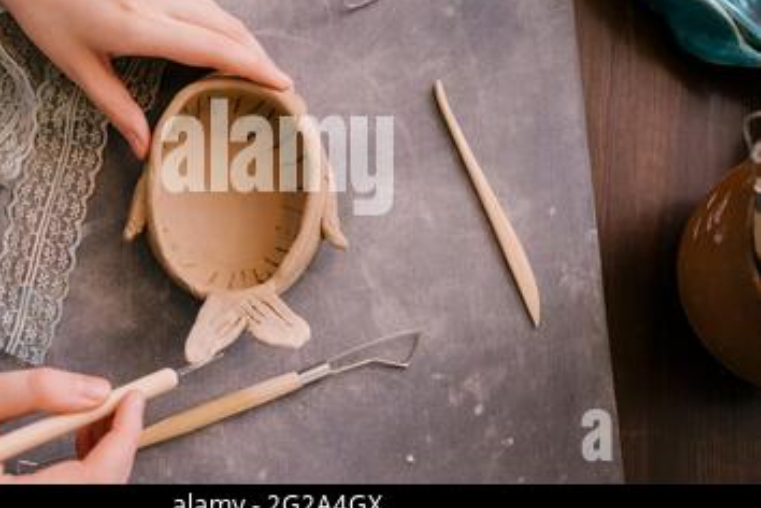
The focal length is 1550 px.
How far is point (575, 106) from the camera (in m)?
0.89
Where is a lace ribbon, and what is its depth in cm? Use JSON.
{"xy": [41, 138], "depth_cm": 88.7}
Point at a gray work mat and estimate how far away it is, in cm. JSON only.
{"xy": [336, 72], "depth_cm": 89.7}
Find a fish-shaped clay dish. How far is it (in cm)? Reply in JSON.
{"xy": [237, 214], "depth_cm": 86.3}
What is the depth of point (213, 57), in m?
0.84
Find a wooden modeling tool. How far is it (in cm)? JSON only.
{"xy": [63, 422], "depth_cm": 78.4}
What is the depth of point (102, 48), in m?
0.86
